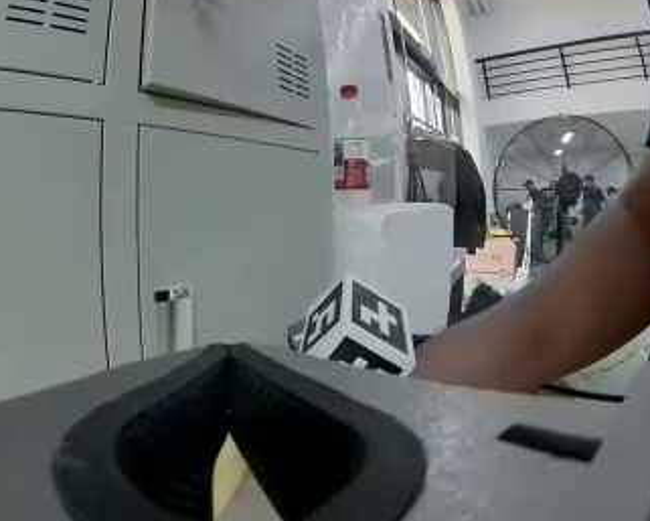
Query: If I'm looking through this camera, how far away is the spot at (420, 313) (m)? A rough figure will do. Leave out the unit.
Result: 0.69
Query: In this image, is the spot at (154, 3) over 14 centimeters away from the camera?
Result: yes
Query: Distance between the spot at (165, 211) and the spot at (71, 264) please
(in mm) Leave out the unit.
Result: 92
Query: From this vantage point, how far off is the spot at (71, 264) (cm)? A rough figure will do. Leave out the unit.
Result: 18
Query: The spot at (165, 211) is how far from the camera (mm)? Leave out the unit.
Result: 238
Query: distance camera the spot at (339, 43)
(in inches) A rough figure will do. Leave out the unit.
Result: 23
